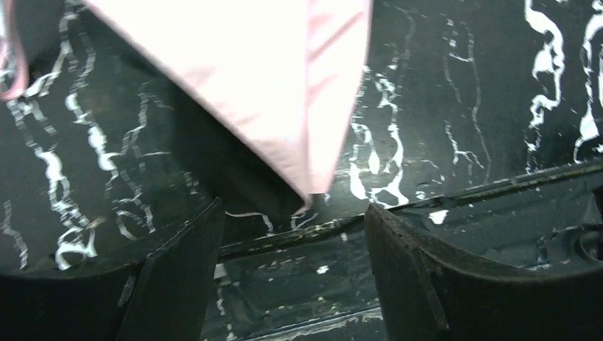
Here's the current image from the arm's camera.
Prompt: I want to know the distance between the gripper fingertips and the pink strap.
(A) 13.1 centimeters
(B) 6.2 centimeters
(C) 19.2 centimeters
(D) 9.0 centimeters
Response: (C)

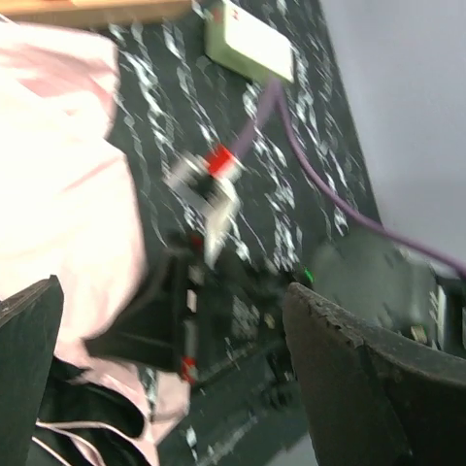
Prompt: I want to know the distance between the gripper fingertips and the pink fabric at (x=39, y=218).
(A) 51.7 centimeters
(B) 25.5 centimeters
(C) 12.6 centimeters
Response: (C)

